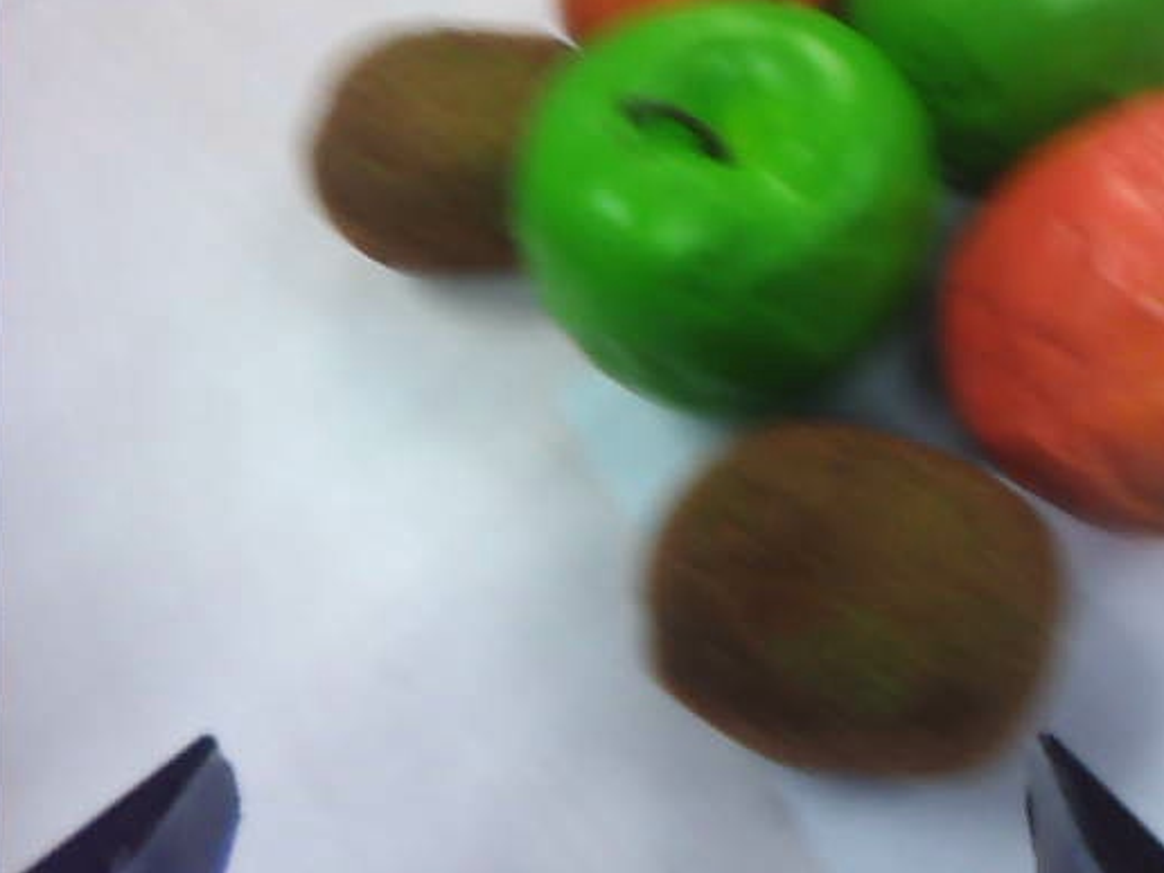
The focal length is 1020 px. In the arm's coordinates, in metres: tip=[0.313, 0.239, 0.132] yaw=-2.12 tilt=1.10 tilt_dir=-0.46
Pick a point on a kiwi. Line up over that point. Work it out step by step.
Kiwi: pixel (853, 589)
Where the gripper would land: (771, 858)
Error right in the image: about 0.018 m
Error up in the image: about 0.031 m
Image right, in the arm's axes = (cos(yaw), sin(yaw)) = (cos(-2.12), sin(-2.12)) = (-0.522, -0.853)
Image up, in the arm's axes = (-sin(yaw), cos(yaw)) = (0.853, -0.522)
Move = error right * image right + error up * image up = 0.018 * (-0.522, -0.853) + 0.031 * (0.853, -0.522) = (0.017, -0.032) m
Target = tip + move = (0.313, 0.239) + (0.017, -0.032) = (0.330, 0.207) m
Length of the move = sqrt(0.017^2 + (-0.032)^2) = 0.036 m
Lined up before the move (within 0.02 m)? 0.036 >= 0.02, so no
